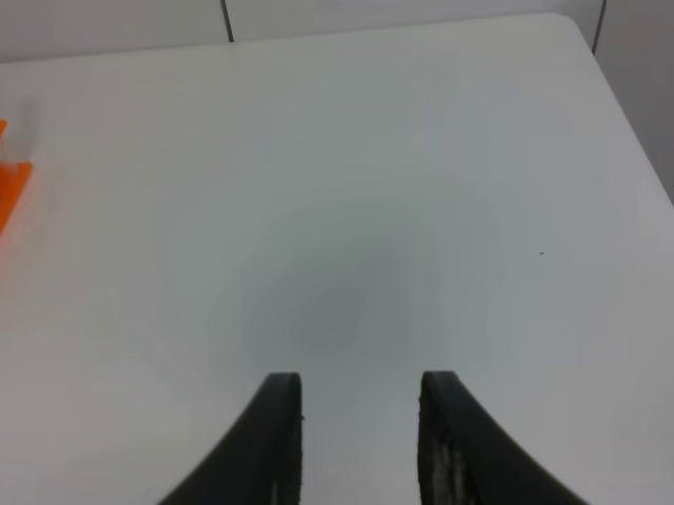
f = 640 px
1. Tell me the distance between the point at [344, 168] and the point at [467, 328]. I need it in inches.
7.5 inches
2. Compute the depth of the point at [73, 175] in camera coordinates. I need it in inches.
22.4 inches
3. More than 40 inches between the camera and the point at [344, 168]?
no
